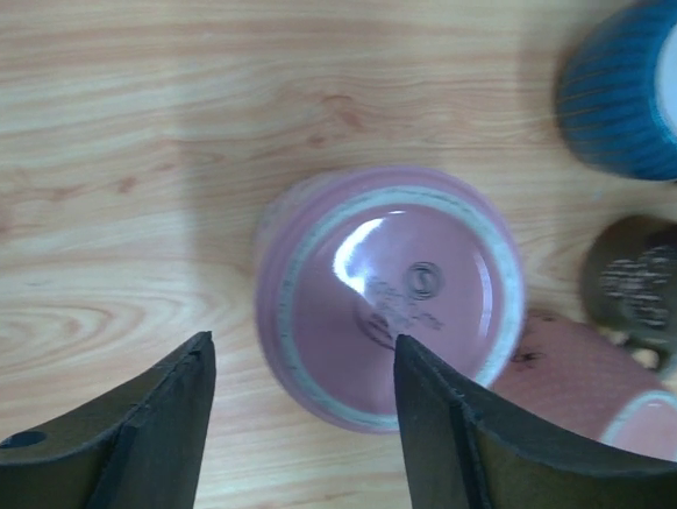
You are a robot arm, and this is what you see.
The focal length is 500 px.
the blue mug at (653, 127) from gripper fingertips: 18 cm
